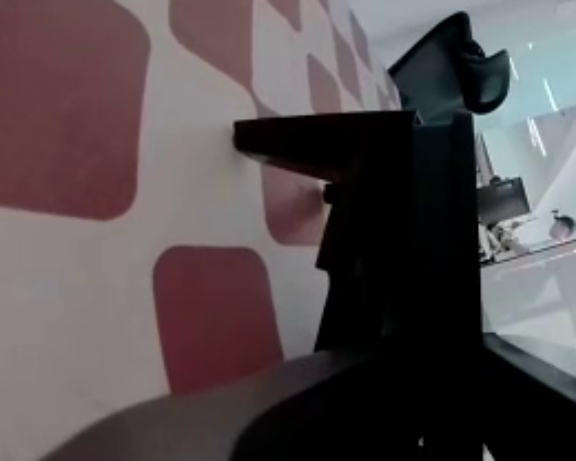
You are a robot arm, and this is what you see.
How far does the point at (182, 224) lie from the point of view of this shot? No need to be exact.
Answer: 14 cm
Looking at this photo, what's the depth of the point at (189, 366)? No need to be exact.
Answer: 12 cm
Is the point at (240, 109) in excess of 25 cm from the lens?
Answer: no
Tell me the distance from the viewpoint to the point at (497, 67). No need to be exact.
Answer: 77 cm
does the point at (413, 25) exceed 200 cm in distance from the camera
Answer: no
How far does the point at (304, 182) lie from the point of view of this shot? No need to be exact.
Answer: 22 cm
